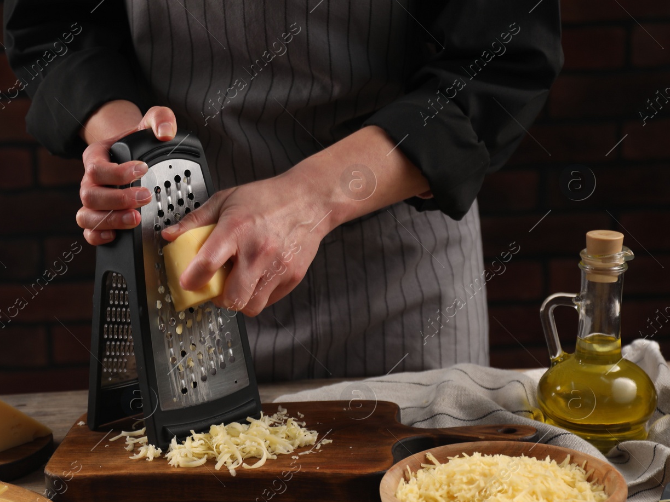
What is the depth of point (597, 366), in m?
1.503
